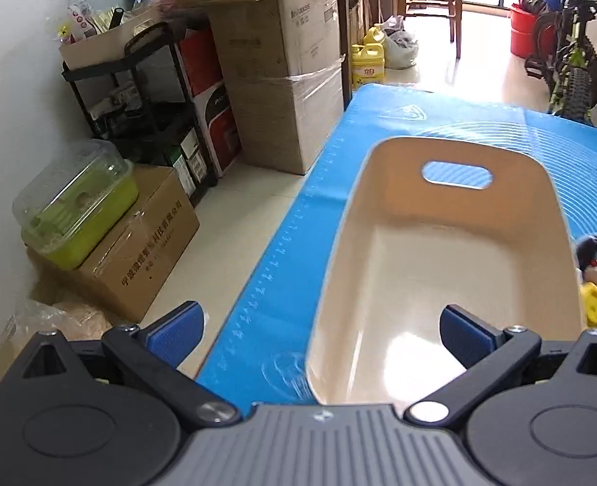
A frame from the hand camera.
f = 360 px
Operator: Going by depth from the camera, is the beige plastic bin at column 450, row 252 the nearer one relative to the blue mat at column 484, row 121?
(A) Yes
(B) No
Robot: A
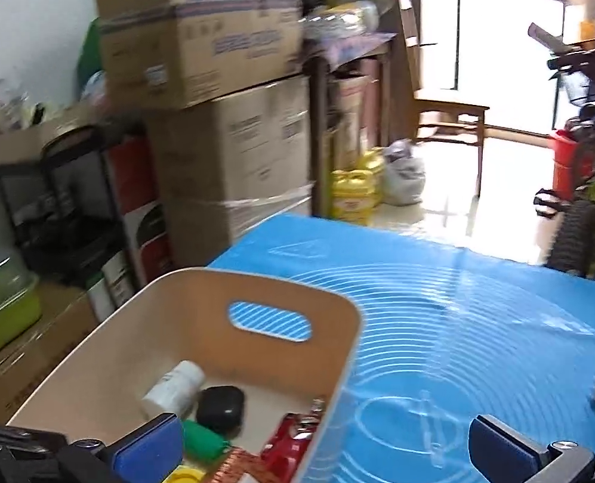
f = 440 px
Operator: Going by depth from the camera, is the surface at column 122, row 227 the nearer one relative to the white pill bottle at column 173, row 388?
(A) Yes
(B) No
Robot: B
